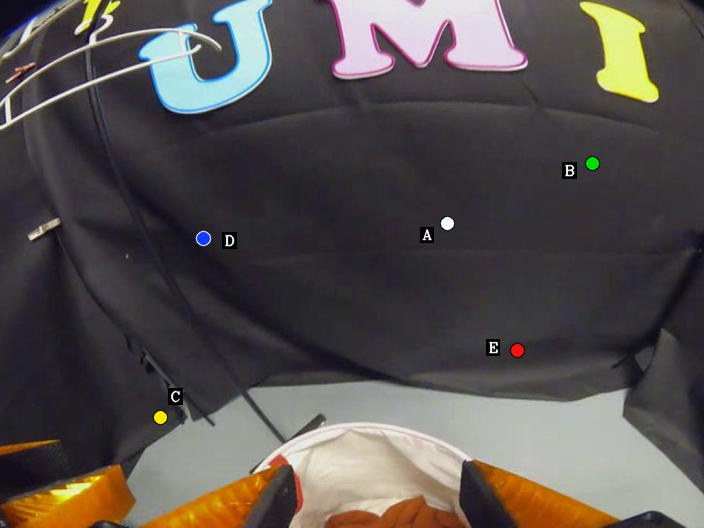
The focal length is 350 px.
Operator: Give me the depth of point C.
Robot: 113.3 centimetres
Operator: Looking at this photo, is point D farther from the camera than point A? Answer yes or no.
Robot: yes
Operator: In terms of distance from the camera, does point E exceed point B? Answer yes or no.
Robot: yes
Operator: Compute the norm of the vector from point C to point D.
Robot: 97.8 centimetres
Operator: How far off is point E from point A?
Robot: 46.3 centimetres
